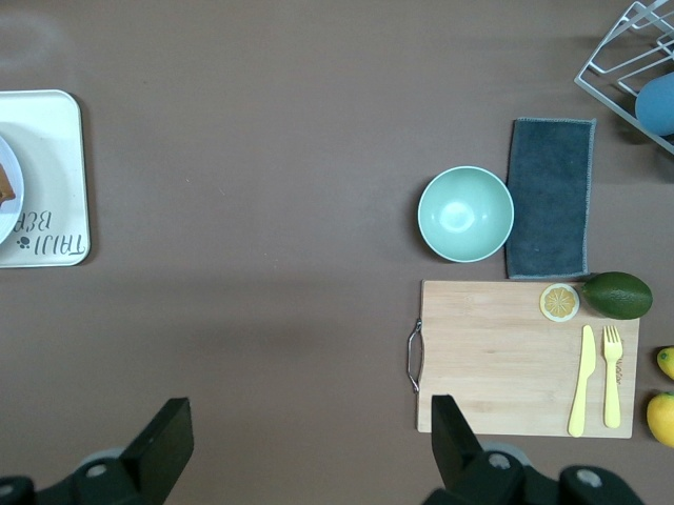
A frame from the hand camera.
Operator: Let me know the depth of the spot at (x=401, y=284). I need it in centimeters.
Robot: The camera is 62.1cm from the spot at (x=401, y=284).
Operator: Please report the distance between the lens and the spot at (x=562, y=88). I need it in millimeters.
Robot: That's 594mm.
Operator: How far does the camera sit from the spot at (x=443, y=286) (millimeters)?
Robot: Its depth is about 612mm.
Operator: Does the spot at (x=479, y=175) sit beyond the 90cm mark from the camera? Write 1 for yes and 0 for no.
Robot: 0
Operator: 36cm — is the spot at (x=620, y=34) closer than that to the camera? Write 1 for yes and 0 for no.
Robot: 0
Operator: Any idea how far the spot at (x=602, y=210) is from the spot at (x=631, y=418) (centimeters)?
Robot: Around 32.1cm, point to point.
